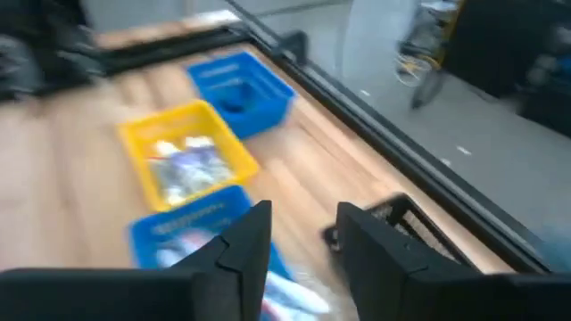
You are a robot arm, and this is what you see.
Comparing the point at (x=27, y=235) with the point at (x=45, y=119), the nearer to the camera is the point at (x=27, y=235).
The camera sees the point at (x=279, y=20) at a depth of two hundred eighty-four centimetres.
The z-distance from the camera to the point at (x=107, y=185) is thirty-six centimetres.
